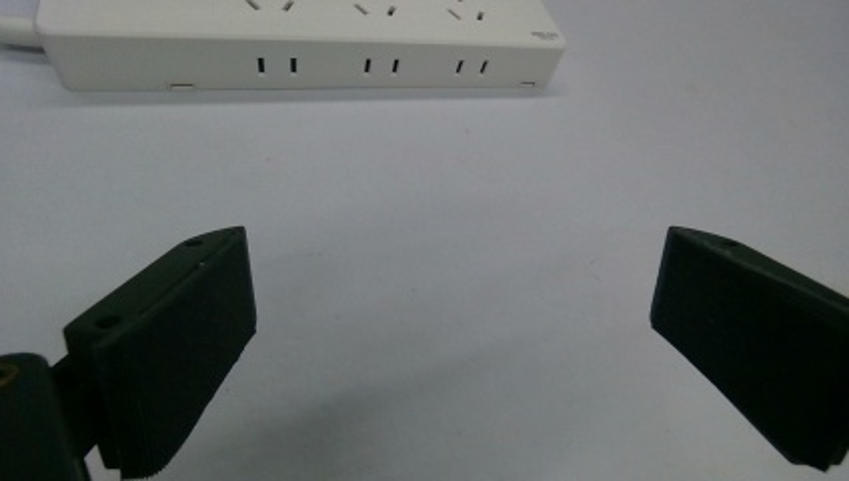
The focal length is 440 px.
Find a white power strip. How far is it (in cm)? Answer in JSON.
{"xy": [123, 45], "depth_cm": 15.3}
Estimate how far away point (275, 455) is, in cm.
11.6
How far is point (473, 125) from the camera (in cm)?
20.0
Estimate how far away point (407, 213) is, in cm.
16.6
